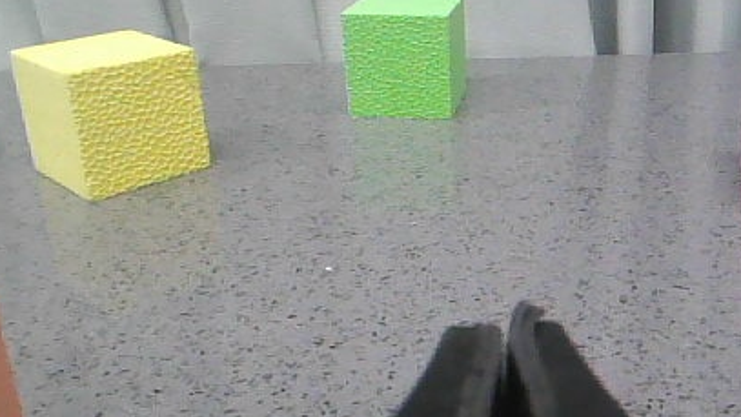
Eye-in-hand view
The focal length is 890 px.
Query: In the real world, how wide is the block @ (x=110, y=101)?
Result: ~8.4 cm
